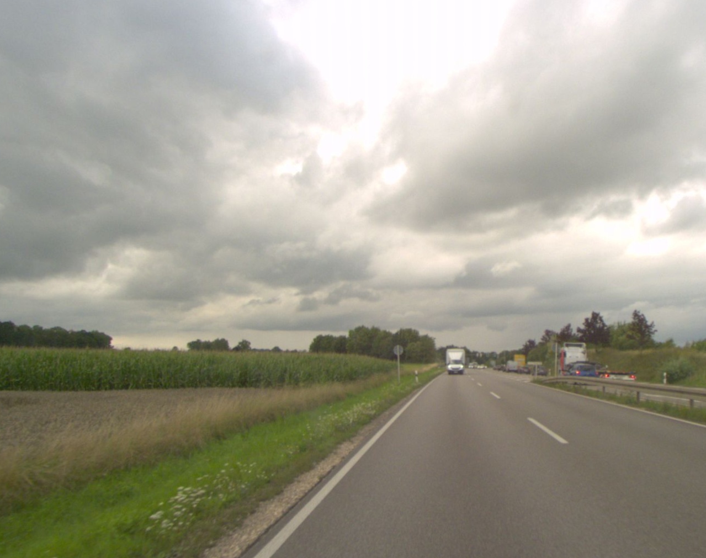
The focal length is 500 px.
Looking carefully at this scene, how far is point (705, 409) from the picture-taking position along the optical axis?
1258cm

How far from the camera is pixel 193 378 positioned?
26.9 m

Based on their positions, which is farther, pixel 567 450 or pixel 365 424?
pixel 365 424

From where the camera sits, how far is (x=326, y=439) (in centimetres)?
1020

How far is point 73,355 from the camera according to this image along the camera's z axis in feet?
107

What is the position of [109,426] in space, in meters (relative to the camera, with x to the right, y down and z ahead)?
(-5.34, 3.40, 12.03)

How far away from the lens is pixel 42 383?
1059 inches

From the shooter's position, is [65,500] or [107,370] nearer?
[65,500]

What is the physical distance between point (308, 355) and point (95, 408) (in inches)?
864

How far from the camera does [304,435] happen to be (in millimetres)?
10865

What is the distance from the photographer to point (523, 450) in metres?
8.45

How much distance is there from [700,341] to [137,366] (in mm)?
53681

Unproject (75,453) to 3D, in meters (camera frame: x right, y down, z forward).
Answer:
(-4.24, 2.77, 8.37)

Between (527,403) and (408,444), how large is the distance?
392 inches

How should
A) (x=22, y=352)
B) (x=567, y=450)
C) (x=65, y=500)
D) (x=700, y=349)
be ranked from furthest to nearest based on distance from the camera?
1. (x=700, y=349)
2. (x=22, y=352)
3. (x=567, y=450)
4. (x=65, y=500)

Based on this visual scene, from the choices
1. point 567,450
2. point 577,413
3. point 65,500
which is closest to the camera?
point 65,500

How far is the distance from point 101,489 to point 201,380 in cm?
1957

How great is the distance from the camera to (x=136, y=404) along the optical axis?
16.8 metres

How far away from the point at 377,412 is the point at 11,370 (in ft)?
66.6

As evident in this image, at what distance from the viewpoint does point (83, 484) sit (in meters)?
7.90

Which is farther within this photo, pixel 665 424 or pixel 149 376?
pixel 149 376

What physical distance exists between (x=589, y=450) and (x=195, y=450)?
7774 millimetres

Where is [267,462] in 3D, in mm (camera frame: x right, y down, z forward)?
(-1359, 3036, 8299)
